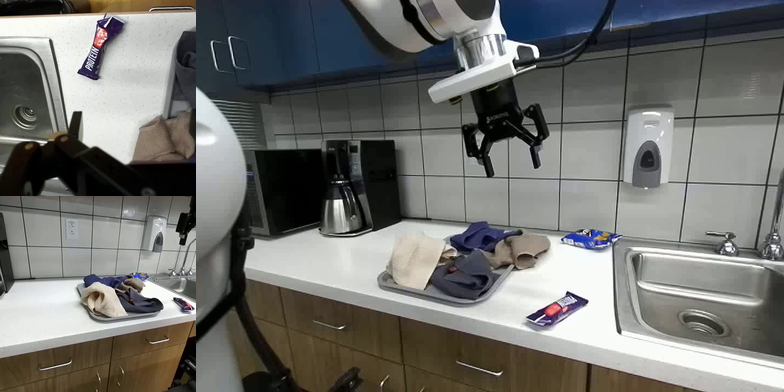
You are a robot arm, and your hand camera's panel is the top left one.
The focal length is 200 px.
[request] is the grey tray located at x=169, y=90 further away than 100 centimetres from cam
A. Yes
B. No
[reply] B.
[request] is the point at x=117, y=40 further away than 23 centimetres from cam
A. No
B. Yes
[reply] B.
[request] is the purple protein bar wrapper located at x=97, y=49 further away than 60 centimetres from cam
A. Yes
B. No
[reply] B.
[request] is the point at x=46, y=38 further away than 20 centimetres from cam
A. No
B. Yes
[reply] B.
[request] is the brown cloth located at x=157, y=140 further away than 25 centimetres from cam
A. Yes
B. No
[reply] A.
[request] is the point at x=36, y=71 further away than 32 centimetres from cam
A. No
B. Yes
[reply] B.
